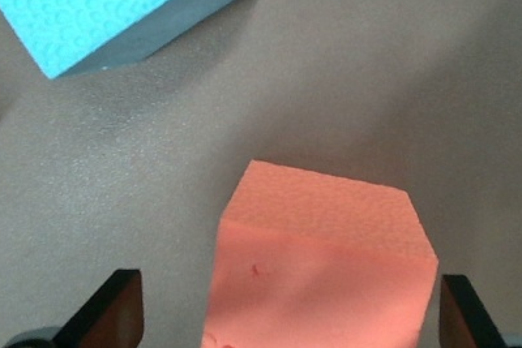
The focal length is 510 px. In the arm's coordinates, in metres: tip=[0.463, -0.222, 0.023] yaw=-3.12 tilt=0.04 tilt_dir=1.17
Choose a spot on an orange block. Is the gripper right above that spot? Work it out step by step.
Orange block: at (324, 273)
Where the gripper would land: (292, 299)
Offset right in the picture: about 0.011 m
Offset up in the picture: about 0.023 m
Picture right, in the arm's axes = (cos(yaw), sin(yaw)) = (cos(-3.12), sin(-3.12)) = (-1.000, -0.022)
Picture up, in the arm's axes = (-sin(yaw), cos(yaw)) = (0.022, -1.000)
Move = offset right * picture right + offset up * picture up = 0.011 * (-1.000, -0.022) + 0.023 * (0.022, -1.000) = (-0.010, -0.023) m
Target = tip + move = (0.463, -0.222) + (-0.010, -0.023) = (0.453, -0.245) m
Distance to move = sqrt((-0.010)^2 + (-0.023)^2) = 0.025 m
Lined up (within 0.02 m)? 0.025 >= 0.02, so no
